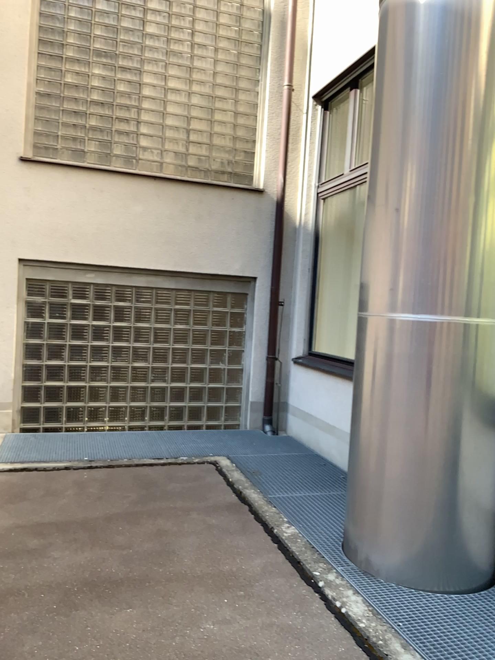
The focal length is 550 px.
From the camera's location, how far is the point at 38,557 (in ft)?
9.53

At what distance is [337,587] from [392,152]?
2137mm

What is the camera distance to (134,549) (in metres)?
3.04

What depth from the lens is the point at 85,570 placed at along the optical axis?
2.79 meters

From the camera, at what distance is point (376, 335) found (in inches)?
111

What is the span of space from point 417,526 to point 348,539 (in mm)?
486

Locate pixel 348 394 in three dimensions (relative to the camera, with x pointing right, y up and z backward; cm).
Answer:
(89, -59, -495)

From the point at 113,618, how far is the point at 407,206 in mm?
2313

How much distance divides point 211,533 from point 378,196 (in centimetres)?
213

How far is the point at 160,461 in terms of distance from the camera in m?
4.60

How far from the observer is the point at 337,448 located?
194 inches

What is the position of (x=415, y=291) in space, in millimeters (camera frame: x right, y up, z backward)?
(812, 179, -2701)

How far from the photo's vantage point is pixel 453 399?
8.69 ft

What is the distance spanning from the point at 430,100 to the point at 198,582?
2.59 metres

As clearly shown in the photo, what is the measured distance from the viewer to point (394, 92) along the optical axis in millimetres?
2764

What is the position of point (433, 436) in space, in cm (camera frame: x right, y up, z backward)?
(89, -52, -267)

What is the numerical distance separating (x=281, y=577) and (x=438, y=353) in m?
1.36

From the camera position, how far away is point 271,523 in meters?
3.42
